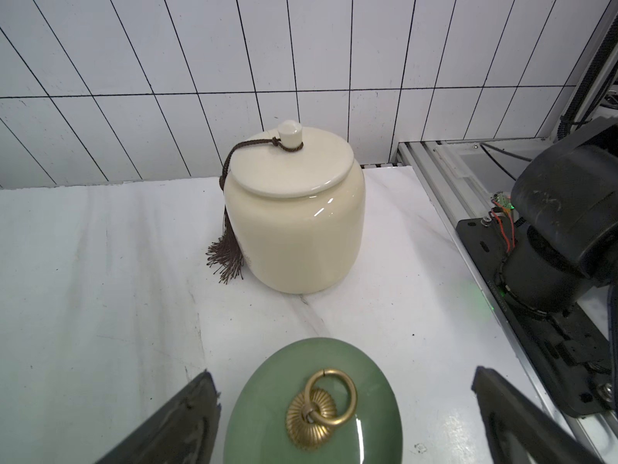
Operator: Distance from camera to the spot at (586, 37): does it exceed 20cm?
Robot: yes
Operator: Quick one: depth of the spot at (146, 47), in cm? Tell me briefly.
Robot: About 33.8cm from the camera.
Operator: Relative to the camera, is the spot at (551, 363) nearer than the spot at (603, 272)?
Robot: no
